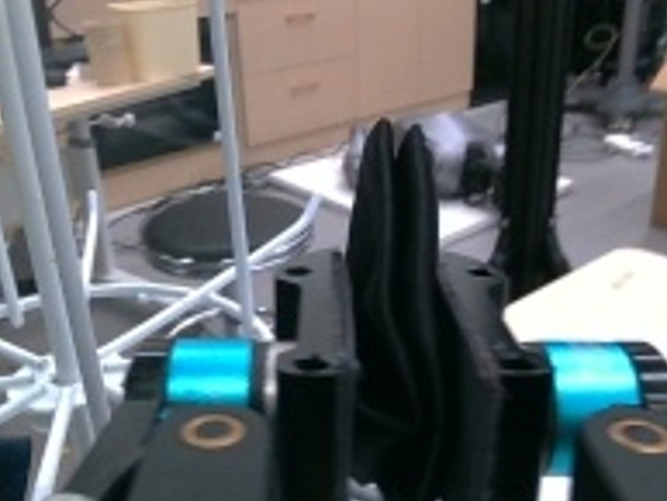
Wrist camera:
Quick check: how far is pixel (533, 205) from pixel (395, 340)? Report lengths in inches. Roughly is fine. 56
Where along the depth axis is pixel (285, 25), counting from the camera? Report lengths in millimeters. 2915
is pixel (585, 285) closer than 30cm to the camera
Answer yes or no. no
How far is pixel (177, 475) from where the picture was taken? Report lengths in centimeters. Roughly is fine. 6
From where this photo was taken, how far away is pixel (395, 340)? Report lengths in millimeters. 99
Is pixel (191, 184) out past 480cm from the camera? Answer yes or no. no
